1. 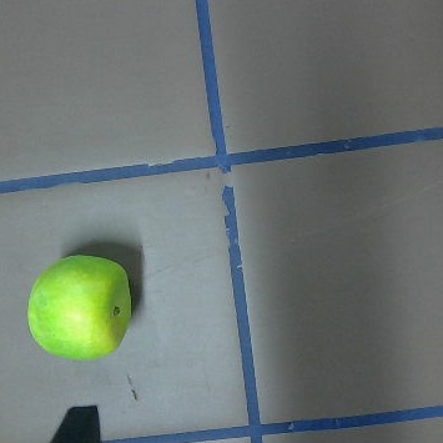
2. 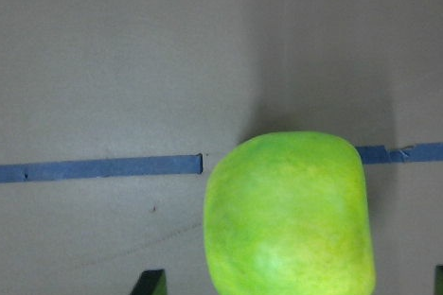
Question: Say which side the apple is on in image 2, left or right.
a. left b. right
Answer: b

